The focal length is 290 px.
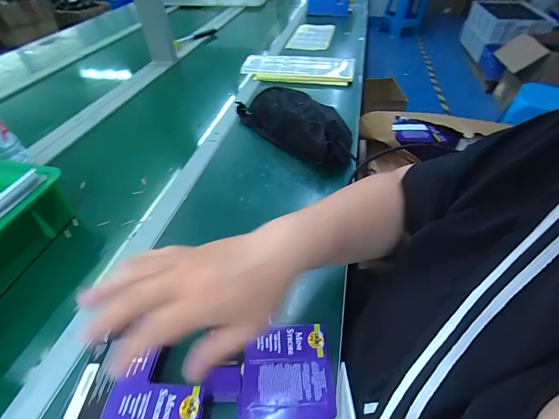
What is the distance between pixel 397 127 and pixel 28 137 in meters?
1.561

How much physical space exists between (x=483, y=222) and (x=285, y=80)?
2.541ft

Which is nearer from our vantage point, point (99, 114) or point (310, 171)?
point (310, 171)

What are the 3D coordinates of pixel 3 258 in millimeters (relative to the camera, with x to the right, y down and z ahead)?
(-373, 66, 394)

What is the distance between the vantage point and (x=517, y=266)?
0.640ft

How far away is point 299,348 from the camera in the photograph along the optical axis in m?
0.333

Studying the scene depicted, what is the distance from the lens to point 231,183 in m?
0.571

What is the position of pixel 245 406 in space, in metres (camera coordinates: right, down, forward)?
(-0.035, 0.201, 0.299)

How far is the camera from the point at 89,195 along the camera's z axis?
1.233 m

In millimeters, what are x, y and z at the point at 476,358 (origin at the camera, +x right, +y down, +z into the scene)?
(126, 96, 187)

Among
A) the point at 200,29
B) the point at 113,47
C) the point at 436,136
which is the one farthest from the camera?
the point at 200,29

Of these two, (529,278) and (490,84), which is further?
(490,84)

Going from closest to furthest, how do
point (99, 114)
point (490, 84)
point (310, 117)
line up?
1. point (310, 117)
2. point (99, 114)
3. point (490, 84)

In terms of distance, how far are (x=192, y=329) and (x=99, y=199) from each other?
1.295 meters

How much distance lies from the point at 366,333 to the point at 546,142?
0.725 feet

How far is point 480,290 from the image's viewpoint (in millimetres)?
205

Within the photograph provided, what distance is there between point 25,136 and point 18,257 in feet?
4.161

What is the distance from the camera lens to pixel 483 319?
19.4cm

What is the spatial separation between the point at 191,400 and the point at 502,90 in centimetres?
254.8

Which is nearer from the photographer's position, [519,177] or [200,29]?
[519,177]

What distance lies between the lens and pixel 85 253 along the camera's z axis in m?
0.516

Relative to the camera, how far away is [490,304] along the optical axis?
193 mm

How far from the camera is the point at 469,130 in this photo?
0.896m
